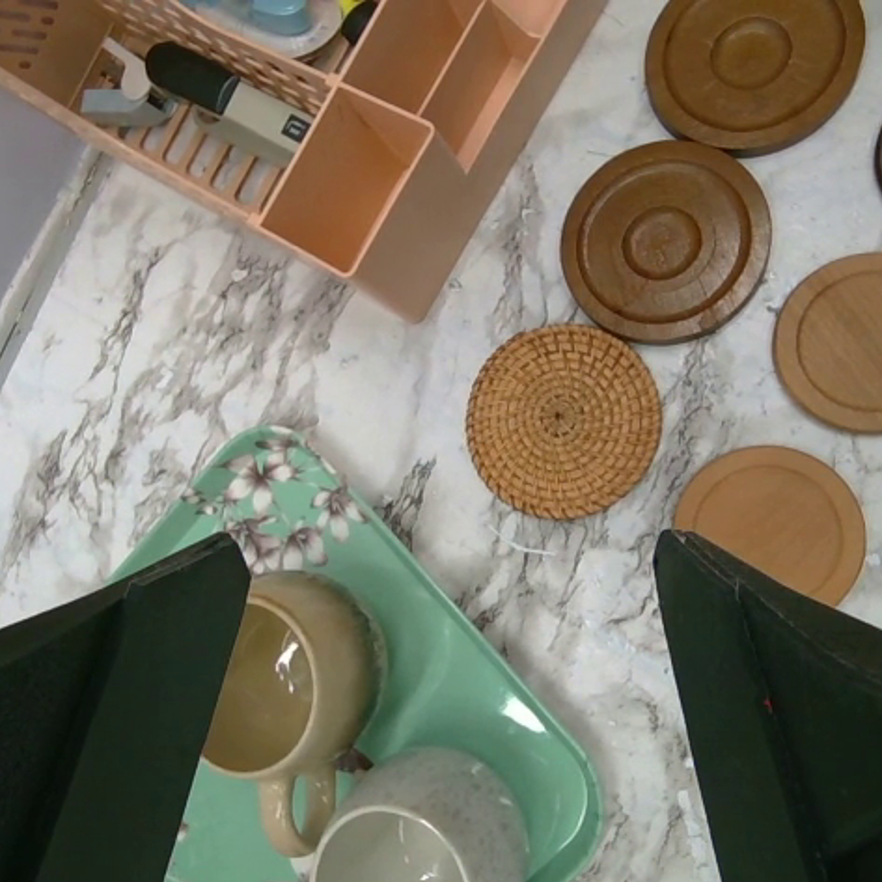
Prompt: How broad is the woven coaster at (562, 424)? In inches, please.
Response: Best guess: 4.1 inches.

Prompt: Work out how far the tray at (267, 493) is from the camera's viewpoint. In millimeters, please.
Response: It's 448 millimeters away.

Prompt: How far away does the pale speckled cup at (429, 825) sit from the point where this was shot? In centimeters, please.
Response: I'd estimate 30.9 centimeters.

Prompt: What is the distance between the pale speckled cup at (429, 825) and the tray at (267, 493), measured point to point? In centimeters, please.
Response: ~22.2 centimeters

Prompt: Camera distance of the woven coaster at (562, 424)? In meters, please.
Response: 0.396 meters, roughly.

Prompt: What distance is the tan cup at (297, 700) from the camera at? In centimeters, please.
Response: Somewhere near 41.1 centimeters.

